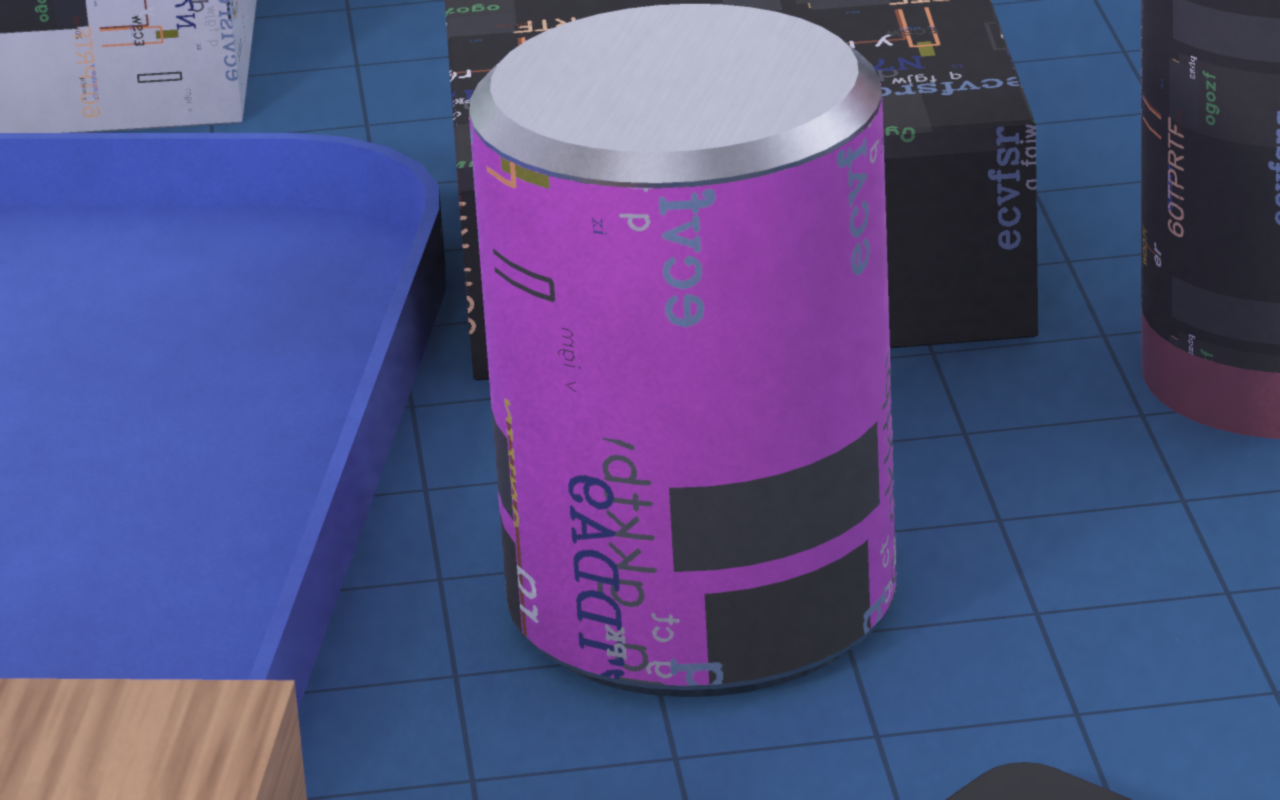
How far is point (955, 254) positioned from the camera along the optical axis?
91.8cm

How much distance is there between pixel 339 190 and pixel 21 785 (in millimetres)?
336

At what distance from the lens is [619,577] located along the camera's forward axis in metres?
0.794

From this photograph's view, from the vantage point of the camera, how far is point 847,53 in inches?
31.11

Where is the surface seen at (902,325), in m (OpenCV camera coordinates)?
(0.055, -0.016, 0.925)

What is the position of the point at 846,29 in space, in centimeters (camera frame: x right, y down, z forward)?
(4.5, -8.0, 95.2)

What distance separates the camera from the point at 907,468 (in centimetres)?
88.1

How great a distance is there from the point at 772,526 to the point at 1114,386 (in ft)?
0.465

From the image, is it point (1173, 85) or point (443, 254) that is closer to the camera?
point (1173, 85)

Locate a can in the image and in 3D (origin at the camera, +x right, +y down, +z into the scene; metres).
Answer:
(688, 345), at (0.008, -0.010, 0.769)

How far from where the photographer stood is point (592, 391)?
77.8 centimetres

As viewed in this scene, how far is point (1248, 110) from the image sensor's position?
852 mm

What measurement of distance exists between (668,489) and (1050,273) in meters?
0.197

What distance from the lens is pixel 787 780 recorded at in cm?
78.1

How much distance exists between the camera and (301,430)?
90.2cm

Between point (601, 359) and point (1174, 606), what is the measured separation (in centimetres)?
12.8

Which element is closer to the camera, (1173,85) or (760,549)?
(760,549)

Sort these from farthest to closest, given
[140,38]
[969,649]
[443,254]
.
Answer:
[140,38] → [443,254] → [969,649]
